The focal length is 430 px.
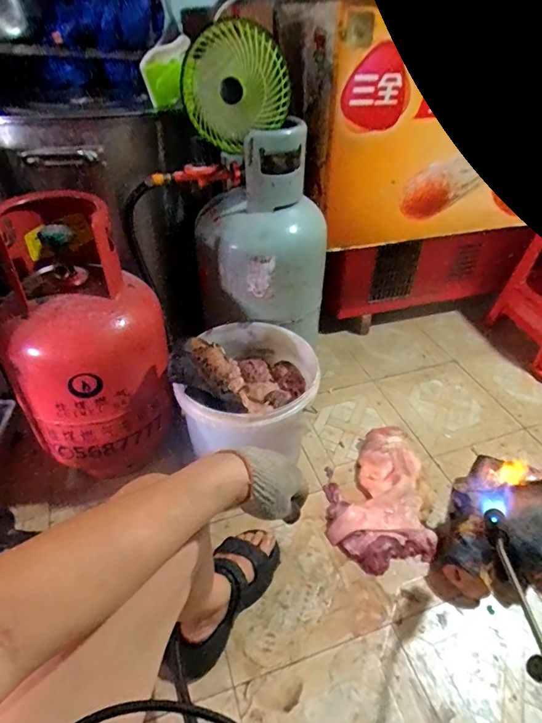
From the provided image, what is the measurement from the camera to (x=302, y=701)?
0.713m

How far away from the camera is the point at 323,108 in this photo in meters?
1.092

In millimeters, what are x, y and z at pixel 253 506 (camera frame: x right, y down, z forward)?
(-17, 141, 418)

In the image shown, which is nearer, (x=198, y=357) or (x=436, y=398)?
(x=198, y=357)

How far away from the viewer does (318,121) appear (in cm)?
111.7

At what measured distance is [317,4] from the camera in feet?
3.507

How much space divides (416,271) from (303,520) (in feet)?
3.218

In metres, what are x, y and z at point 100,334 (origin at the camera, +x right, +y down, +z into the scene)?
(-0.318, -0.050, 0.804)

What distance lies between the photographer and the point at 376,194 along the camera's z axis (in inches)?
48.26

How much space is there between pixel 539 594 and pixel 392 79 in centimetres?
120.3

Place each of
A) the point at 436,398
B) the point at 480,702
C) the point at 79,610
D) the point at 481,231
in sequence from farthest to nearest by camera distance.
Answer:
the point at 481,231, the point at 436,398, the point at 480,702, the point at 79,610

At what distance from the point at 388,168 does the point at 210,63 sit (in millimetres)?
536

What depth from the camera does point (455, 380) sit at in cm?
140.1

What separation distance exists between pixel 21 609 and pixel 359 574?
72.9cm

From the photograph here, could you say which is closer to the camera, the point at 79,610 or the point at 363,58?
the point at 79,610

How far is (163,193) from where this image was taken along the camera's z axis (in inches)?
40.75

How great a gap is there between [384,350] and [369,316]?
6.02 inches

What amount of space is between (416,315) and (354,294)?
386 millimetres

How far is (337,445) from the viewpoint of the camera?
1159 millimetres

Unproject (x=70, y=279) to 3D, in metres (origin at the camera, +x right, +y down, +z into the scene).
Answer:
(-0.383, -0.156, 0.821)

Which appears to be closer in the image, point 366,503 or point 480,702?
point 480,702

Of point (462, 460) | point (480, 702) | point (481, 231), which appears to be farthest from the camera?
point (481, 231)

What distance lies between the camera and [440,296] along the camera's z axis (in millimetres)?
1630
